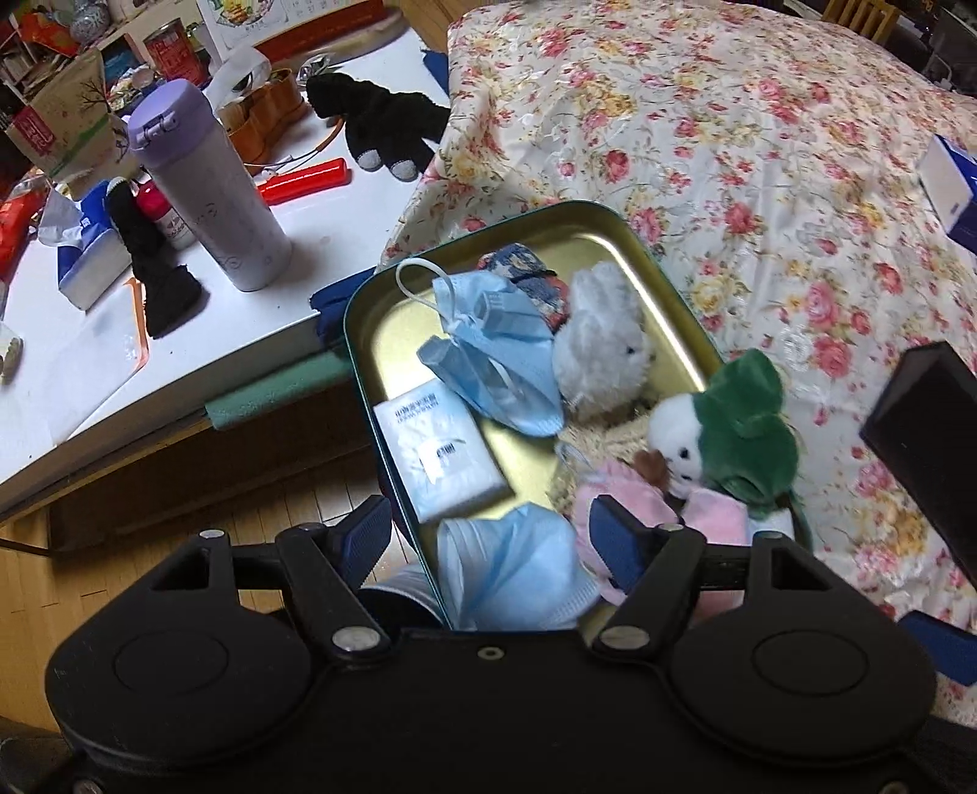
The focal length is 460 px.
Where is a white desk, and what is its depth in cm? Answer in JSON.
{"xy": [342, 207], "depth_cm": 36.2}
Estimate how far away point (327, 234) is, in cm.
35.1
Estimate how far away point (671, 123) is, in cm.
27.3
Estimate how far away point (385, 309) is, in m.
0.30
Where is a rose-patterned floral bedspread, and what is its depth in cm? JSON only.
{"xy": [762, 182], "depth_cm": 24.3}
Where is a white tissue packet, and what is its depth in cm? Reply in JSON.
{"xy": [442, 455], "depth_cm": 24.0}
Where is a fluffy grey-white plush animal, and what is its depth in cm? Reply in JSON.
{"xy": [602, 339], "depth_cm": 20.9}
